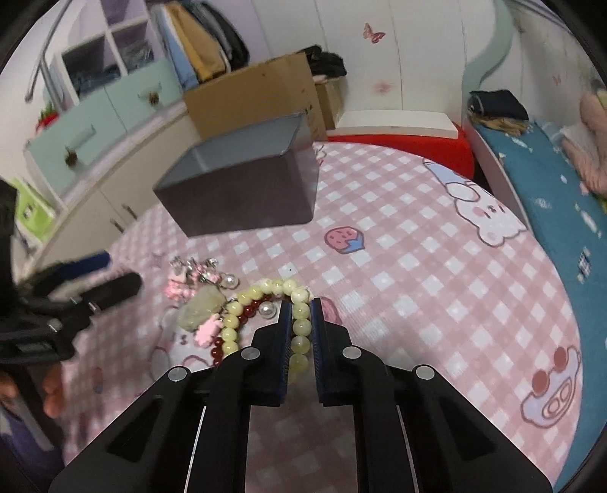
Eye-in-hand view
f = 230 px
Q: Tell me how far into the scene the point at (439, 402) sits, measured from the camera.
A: Approx. 0.049 m
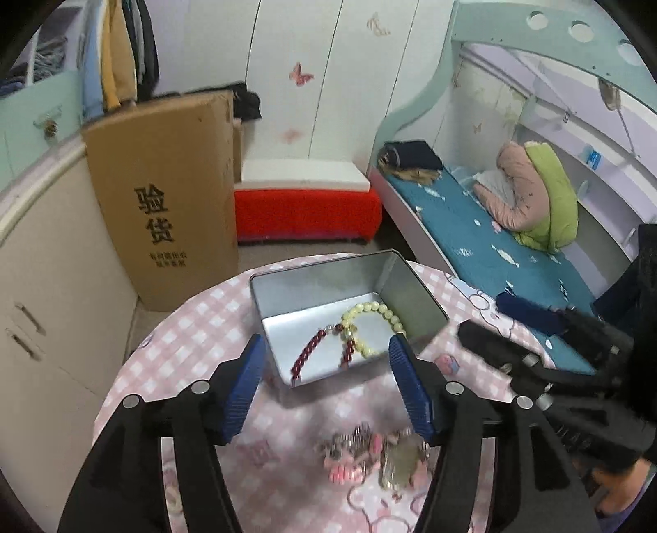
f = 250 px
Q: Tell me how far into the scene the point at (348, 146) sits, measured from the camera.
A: Approx. 1.369 m
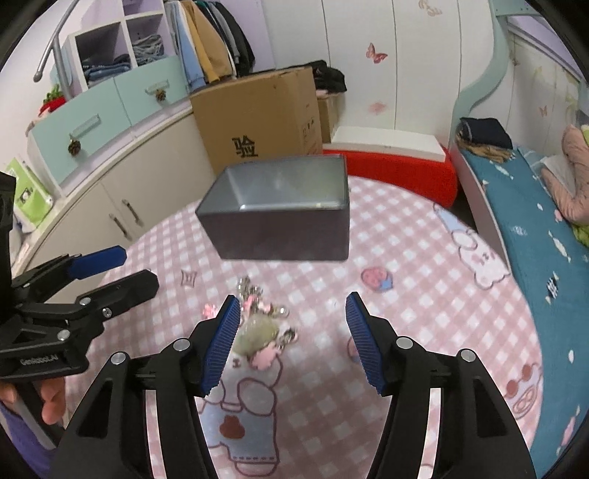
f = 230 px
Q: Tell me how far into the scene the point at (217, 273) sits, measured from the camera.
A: Approx. 0.239 m
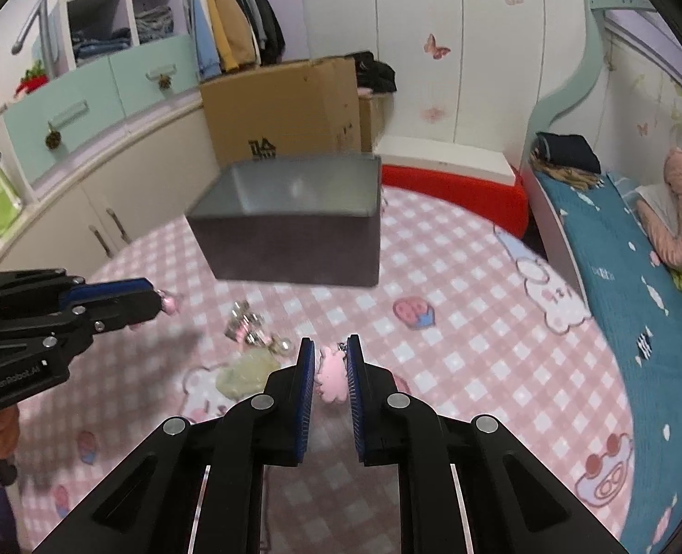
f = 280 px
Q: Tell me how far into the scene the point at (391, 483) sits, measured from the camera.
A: Approx. 0.121 m
